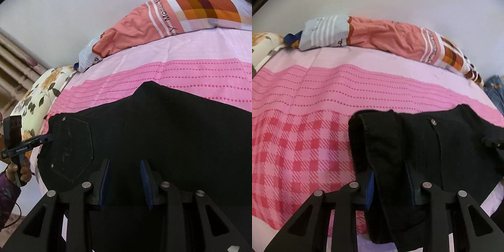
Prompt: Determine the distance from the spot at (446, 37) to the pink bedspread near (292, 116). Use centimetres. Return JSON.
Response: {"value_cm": 73}

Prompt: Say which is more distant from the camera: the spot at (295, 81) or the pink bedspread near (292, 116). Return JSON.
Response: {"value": "spot at (295, 81)"}

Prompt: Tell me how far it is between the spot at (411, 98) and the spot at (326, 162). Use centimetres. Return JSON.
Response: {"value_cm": 20}

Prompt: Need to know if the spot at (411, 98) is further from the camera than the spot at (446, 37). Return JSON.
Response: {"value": false}

